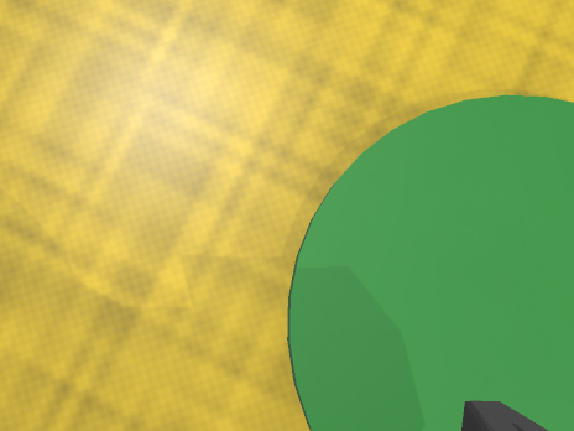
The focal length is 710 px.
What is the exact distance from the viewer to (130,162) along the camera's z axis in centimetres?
14.1

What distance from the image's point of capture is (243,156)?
144mm

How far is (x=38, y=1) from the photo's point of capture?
0.14 meters

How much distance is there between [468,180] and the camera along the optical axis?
14.4cm

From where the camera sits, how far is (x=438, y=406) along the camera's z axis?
0.446 feet

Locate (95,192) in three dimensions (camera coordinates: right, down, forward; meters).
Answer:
(-0.038, -0.005, 0.139)

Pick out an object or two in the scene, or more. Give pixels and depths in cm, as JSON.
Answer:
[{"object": "coaster", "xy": [512, 296], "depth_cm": 14.1}]

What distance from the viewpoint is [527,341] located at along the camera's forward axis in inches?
5.51

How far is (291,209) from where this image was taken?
0.14 metres

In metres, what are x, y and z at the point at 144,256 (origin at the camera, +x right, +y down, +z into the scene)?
(-0.028, 0.008, 0.138)

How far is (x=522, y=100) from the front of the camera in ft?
0.49
